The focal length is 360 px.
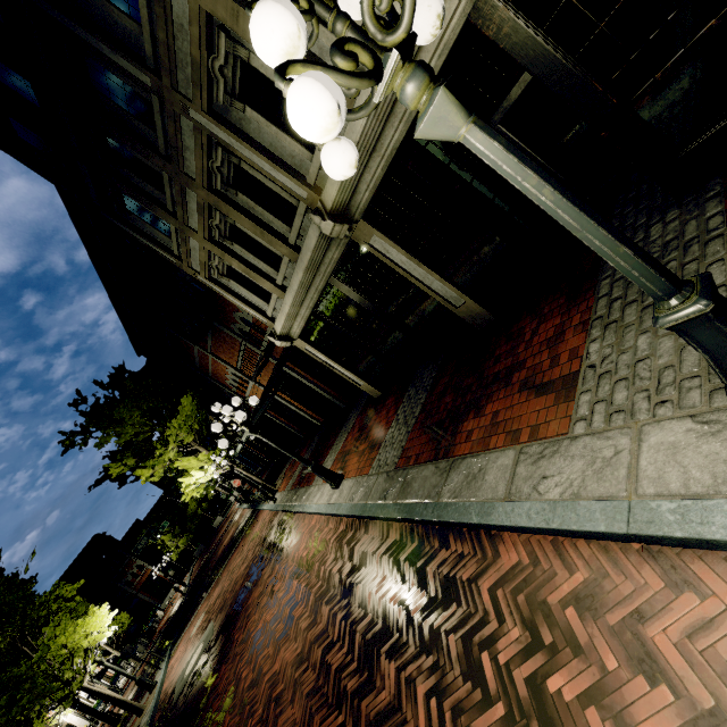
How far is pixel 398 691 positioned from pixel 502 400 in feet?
11.1

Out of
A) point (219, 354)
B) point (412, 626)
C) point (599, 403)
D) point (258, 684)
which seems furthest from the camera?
point (219, 354)

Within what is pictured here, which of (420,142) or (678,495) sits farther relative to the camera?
(420,142)

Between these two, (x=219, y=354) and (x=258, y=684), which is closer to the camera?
(x=258, y=684)

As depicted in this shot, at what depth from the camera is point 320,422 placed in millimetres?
19094

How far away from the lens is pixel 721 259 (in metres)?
3.07

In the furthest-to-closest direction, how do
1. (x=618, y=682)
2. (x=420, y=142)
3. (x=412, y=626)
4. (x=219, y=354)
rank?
1. (x=219, y=354)
2. (x=420, y=142)
3. (x=412, y=626)
4. (x=618, y=682)

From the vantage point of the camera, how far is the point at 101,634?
1473cm

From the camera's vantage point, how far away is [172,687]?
13375mm

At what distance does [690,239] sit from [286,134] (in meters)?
5.47

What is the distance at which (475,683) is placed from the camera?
2.94 m

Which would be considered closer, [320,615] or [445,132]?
[445,132]

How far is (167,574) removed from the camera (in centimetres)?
3478

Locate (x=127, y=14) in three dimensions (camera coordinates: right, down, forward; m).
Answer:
(-3.48, -5.16, 5.37)

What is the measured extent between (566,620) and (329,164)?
3.54 meters

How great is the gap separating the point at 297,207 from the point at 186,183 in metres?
2.53

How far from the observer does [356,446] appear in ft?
32.9

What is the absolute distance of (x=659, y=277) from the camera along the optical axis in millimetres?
2000

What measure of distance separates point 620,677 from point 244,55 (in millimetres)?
7459

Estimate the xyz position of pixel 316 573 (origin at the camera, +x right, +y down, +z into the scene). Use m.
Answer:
(-0.97, 4.29, 7.45)

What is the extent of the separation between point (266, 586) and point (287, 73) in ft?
38.3

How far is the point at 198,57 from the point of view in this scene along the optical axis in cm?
520

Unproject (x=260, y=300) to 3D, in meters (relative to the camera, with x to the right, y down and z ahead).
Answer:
(-2.87, -1.76, 10.15)
